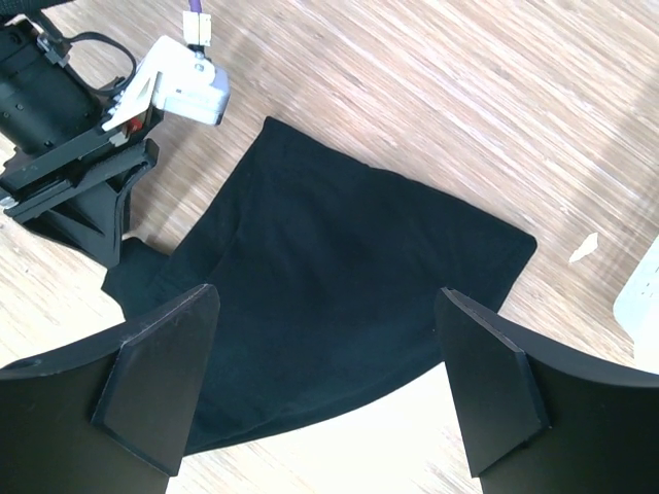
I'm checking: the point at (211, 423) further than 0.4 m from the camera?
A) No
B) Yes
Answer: A) No
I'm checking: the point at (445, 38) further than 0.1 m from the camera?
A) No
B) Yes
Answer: B) Yes
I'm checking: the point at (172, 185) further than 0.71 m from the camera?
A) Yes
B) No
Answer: B) No
